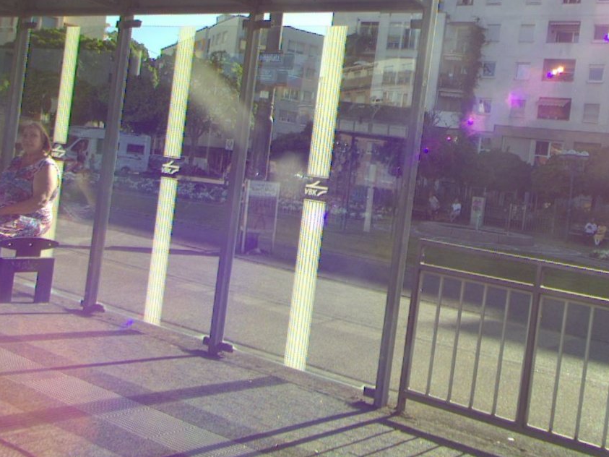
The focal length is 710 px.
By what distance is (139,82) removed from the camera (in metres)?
47.5

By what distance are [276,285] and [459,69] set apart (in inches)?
2070

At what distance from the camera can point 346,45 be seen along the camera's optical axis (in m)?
4.32

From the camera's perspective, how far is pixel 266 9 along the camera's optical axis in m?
4.65

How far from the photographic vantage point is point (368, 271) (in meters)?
12.3

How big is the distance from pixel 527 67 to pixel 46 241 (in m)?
51.9

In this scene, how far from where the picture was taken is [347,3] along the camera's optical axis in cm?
434

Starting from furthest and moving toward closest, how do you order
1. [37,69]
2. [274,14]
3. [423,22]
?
[37,69]
[274,14]
[423,22]

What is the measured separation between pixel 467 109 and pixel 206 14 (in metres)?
51.9

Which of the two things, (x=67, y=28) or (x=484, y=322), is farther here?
(x=484, y=322)

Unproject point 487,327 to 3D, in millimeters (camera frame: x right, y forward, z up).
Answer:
(2190, 8376, -1131)

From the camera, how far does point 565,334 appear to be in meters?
8.90

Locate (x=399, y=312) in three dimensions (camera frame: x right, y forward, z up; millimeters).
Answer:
(1158, 8562, -971)

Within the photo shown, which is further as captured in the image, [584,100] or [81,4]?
[584,100]

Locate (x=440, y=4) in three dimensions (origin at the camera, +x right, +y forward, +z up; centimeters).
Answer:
(78, 399, 124)

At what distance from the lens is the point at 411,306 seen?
9.27 meters

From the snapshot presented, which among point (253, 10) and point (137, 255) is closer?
point (253, 10)

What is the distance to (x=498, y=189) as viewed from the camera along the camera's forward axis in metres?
48.1

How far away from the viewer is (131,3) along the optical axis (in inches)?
215

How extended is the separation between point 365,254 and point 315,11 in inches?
399

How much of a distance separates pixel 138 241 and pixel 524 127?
148 feet

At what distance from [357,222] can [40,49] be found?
29430 mm

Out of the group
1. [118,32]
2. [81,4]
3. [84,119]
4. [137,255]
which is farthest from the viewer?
[84,119]
